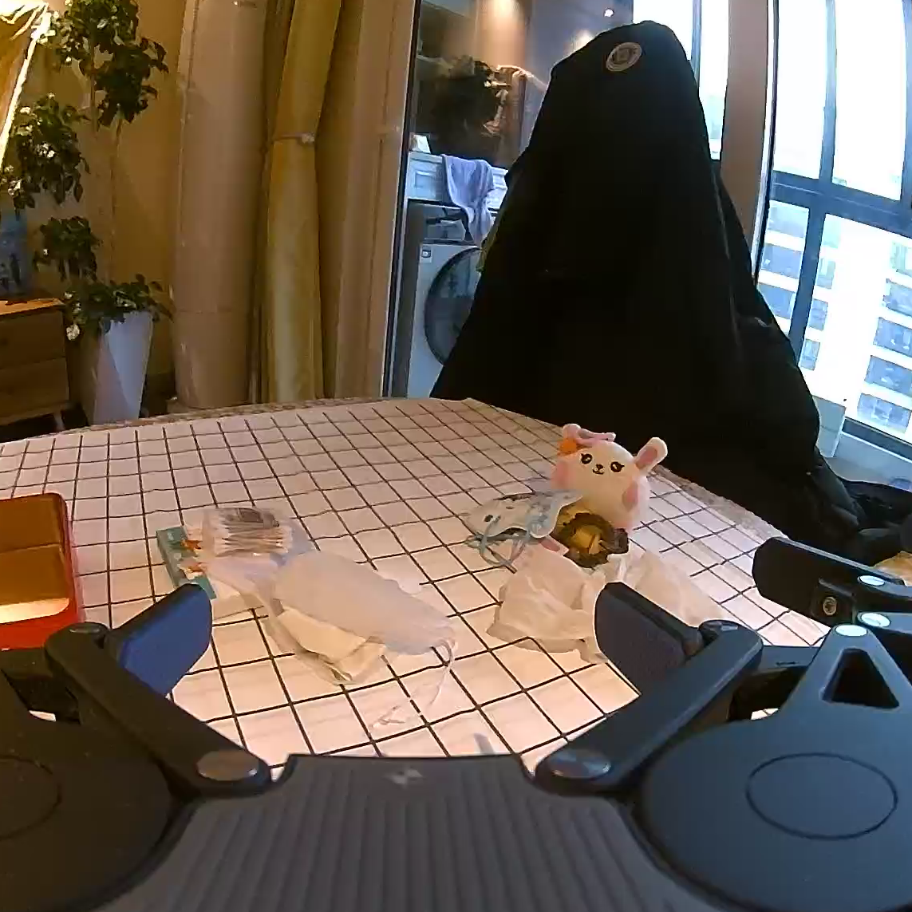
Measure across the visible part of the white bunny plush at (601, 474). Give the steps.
Physical size ≈ 9.9 cm
Edge pixels: (554, 464), (649, 485)
Size in the image = √((649 - 554)² + (485 - 464)²) = 97 px
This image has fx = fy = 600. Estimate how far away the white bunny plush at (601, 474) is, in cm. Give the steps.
Distance from the camera = focal length × physical size / size in the image = 600 × 9.9 / 97 = 61.2 cm
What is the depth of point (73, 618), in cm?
33.4
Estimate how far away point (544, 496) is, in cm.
55.0
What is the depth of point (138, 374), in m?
1.832
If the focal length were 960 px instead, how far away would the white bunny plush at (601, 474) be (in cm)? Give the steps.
Distance from the camera = focal length × physical size / size in the image = 960 × 9.9 / 97 = 98.0 cm
